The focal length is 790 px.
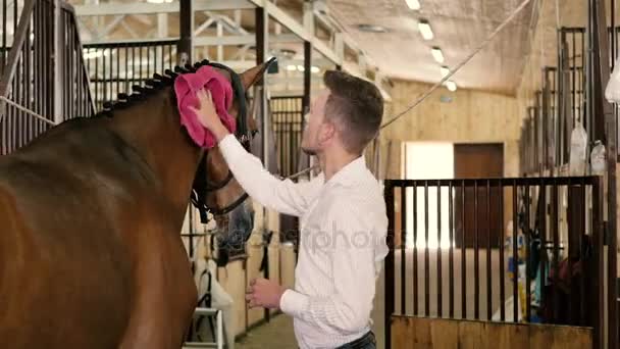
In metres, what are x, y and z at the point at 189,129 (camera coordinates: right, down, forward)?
(-0.31, -0.11, 2.01)

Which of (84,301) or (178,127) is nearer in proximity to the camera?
(84,301)

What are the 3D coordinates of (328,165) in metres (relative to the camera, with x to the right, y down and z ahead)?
(0.04, -0.02, 1.69)

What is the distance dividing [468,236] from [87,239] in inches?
449

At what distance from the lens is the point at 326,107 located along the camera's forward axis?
1.63 meters

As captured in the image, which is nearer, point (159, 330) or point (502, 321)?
point (159, 330)

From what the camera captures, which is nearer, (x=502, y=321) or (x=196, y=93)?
(x=196, y=93)

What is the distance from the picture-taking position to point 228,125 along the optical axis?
2053mm

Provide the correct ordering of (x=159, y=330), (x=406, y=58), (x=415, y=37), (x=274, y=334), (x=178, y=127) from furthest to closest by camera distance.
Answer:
(x=406, y=58), (x=415, y=37), (x=274, y=334), (x=178, y=127), (x=159, y=330)

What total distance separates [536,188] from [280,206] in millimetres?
6499

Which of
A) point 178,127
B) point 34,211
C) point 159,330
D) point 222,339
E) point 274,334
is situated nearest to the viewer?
point 34,211

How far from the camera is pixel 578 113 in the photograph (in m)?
6.48

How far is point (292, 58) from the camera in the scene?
12.2 m

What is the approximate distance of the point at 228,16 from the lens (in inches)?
408

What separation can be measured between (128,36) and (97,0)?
350cm

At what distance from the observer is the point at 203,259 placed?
5.33 meters

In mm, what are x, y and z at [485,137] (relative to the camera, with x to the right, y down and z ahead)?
(3558, -753, 16031)

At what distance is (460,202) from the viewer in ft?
11.0

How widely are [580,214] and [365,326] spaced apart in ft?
5.53

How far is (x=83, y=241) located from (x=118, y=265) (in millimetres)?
115

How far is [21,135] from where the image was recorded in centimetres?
320

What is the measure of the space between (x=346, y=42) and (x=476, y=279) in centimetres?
945

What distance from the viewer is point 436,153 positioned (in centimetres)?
1706
